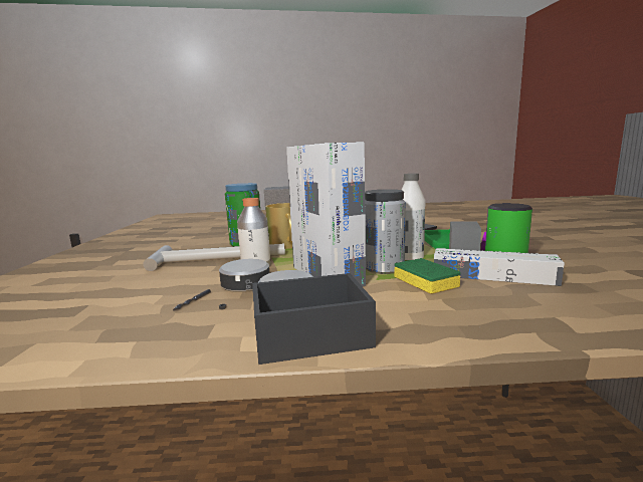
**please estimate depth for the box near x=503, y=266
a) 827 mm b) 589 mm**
b)

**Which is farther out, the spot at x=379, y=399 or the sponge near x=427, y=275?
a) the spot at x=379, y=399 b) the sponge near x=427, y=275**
a)

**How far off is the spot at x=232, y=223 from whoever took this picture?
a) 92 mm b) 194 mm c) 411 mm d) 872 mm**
d)

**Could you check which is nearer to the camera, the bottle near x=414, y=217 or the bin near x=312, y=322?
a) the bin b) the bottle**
a)

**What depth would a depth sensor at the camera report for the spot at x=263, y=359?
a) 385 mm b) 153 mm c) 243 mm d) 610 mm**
a)

